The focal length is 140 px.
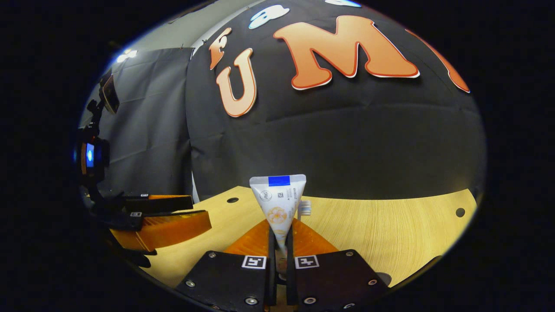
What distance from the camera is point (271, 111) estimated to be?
0.41 metres

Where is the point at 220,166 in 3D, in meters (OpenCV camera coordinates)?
(-0.283, 0.033, 0.651)

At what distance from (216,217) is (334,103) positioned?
52.4cm

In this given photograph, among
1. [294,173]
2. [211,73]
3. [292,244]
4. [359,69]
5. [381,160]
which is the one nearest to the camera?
[292,244]

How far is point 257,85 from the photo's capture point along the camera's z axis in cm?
39.8

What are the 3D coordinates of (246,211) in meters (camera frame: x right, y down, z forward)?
(-0.108, 0.194, 0.434)

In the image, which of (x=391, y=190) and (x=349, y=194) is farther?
(x=349, y=194)

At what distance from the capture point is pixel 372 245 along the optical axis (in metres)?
0.18

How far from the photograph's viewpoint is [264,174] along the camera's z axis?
55.1 centimetres

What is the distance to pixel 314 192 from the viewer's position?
1.449ft

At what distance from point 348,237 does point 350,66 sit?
0.44 metres

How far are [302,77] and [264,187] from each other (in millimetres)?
340

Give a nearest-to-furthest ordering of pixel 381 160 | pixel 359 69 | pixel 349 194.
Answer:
pixel 359 69 → pixel 381 160 → pixel 349 194

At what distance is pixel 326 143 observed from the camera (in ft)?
1.15

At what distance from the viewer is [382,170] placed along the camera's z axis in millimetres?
283

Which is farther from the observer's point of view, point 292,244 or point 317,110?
point 317,110

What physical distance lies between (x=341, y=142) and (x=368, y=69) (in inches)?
8.84

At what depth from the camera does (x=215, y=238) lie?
0.943 ft

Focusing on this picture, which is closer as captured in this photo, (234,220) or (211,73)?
(234,220)

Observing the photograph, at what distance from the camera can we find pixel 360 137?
291 mm

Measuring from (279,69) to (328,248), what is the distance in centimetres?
45.5

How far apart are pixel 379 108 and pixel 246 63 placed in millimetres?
468

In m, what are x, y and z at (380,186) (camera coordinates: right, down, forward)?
(0.276, 0.081, 0.299)
